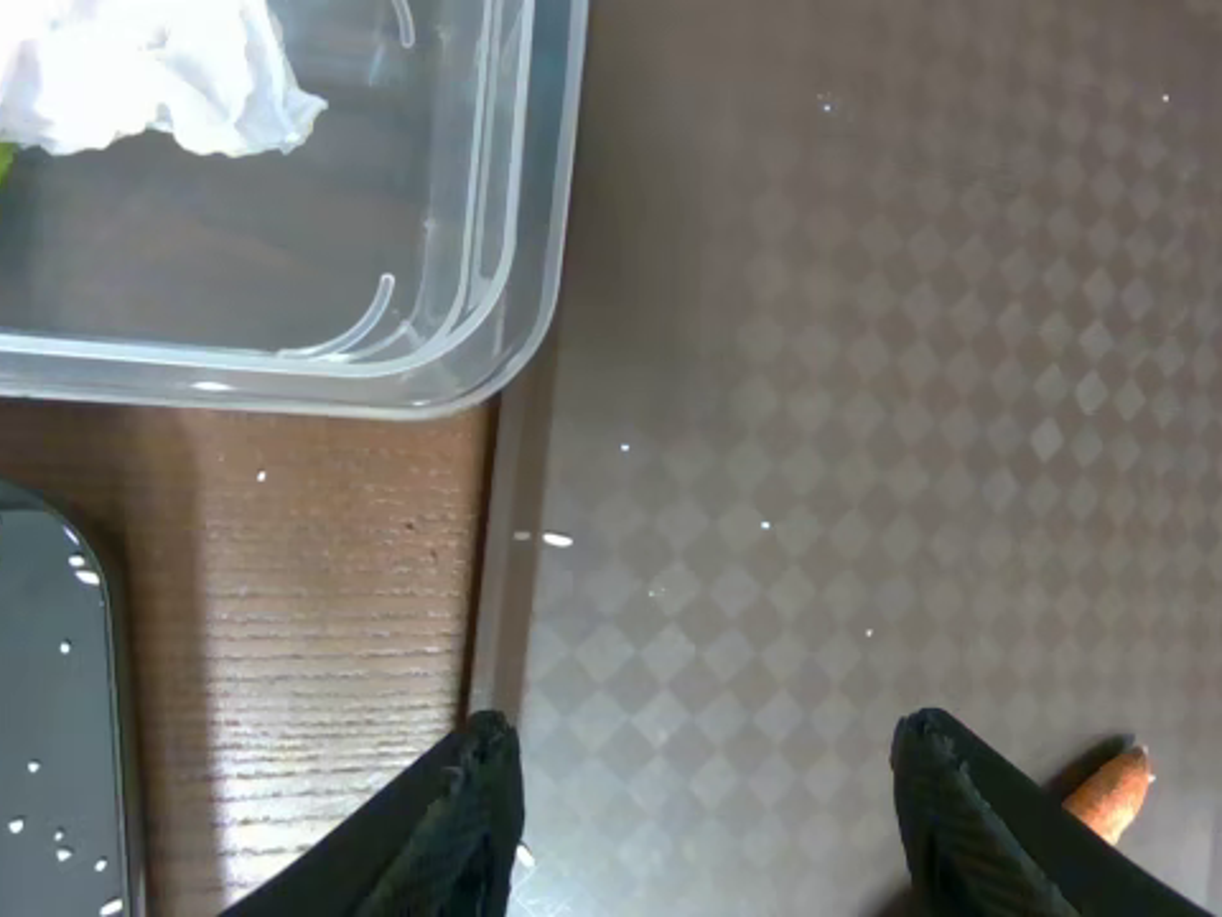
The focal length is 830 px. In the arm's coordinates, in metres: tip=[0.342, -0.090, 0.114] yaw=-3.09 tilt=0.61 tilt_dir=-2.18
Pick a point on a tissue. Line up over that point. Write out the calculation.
Tissue: pixel (136, 77)
Spot straight below the gripper: (508, 597)
Offset right in the picture ≈ -0.071 m
Offset up in the picture ≈ 0.096 m
Picture right, in the arm's axes = (cos(yaw), sin(yaw)) = (cos(-3.09), sin(-3.09)) = (-0.999, -0.052)
Picture up, in the arm's axes = (-sin(yaw), cos(yaw)) = (0.052, -0.999)
Move = offset right × picture right + offset up × picture up = -0.071 × (-0.999, -0.052) + 0.096 × (0.052, -0.999) = (0.076, -0.092) m
New position = tip + move = (0.342, -0.090) + (0.076, -0.092) = (0.418, -0.182) m
Length of the move = √(0.076² + (-0.092)²) = 0.119 m
Lined up before moving (within 0.02 m)? 0.119 ≥ 0.02, so no
